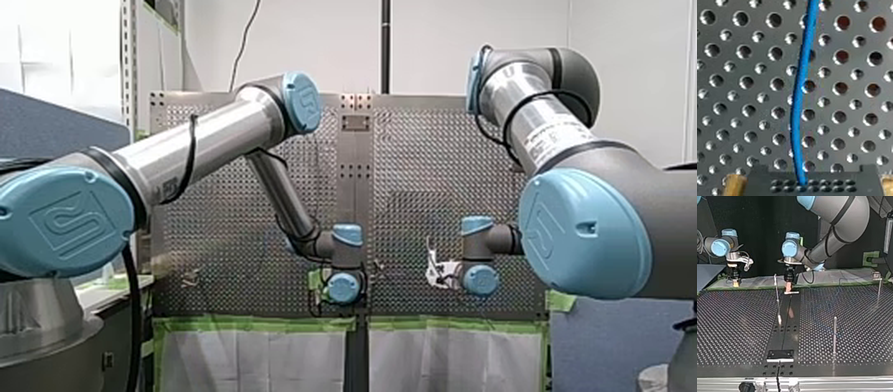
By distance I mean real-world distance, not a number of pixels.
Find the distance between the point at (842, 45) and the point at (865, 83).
Approximately 2.7 centimeters.
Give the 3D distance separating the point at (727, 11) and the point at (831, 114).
Approximately 8.7 centimeters.
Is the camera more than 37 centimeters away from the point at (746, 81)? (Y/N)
N.
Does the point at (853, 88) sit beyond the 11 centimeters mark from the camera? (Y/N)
Y.
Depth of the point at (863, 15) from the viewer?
Approximately 22.8 centimeters.
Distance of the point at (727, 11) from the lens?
Approximately 24.2 centimeters.
